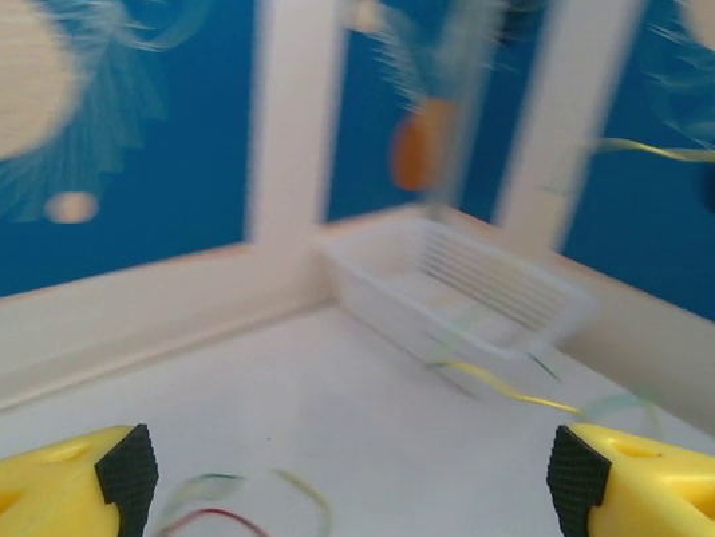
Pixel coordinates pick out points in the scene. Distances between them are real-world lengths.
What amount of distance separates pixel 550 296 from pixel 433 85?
383mm

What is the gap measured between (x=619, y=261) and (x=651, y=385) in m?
0.19

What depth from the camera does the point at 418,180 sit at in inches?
36.59

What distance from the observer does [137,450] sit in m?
0.09

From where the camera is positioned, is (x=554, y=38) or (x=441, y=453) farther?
(x=554, y=38)

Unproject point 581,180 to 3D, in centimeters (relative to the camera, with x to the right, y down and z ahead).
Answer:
(33.5, -13.2, 79.1)

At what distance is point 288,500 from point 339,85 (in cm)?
52.0

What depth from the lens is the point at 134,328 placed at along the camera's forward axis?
65.8cm

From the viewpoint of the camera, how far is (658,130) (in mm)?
702

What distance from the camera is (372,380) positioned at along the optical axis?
696 mm

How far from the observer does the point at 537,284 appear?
82.4cm

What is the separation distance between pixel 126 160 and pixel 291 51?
241 millimetres

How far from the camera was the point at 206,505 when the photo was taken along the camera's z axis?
49.8 centimetres

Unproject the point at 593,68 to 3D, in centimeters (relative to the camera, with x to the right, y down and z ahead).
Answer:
(33.4, -28.2, 74.3)

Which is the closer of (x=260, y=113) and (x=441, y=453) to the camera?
(x=441, y=453)

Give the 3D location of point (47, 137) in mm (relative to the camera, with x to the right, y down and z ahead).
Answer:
(-301, -128, 496)

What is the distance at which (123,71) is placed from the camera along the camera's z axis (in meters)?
0.52

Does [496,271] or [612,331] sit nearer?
[612,331]

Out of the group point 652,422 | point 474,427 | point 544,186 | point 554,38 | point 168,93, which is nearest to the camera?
point 168,93

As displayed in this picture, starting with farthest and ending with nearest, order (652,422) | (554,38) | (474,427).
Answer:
(554,38)
(652,422)
(474,427)

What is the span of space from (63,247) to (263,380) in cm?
28.0

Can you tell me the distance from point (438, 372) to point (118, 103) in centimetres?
51.5

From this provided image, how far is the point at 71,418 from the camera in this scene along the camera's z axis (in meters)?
0.56
